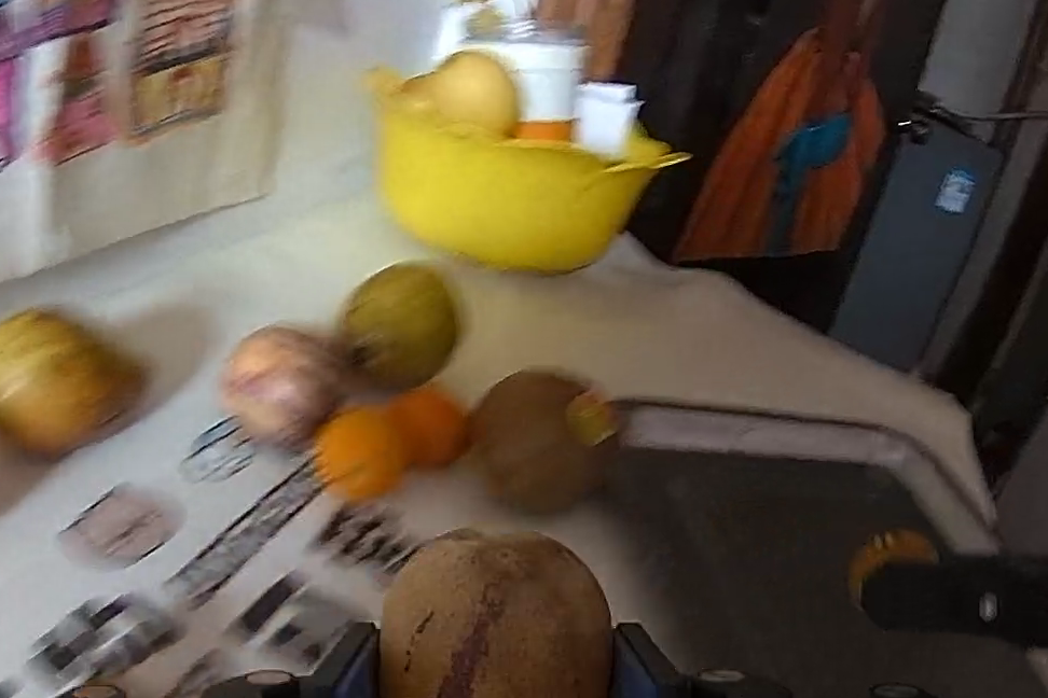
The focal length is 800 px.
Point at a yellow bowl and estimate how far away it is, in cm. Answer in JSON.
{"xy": [513, 206], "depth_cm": 45.9}
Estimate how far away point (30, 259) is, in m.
0.293
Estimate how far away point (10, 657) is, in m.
0.188
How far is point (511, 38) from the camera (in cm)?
43.9
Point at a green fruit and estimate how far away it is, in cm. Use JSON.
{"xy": [399, 327], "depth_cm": 32.9}
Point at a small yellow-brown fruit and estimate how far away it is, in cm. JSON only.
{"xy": [52, 386], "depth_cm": 23.6}
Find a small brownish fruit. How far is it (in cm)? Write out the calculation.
Position in the image: (495, 647)
Opposite edges: (381, 655), (611, 655)
Size in pixels = 611 - 381 = 230 px
True size ≈ 3.8 cm
Depth = focal length * true size / size in pixels = 800 * 3.8 / 230 = 13.2 cm
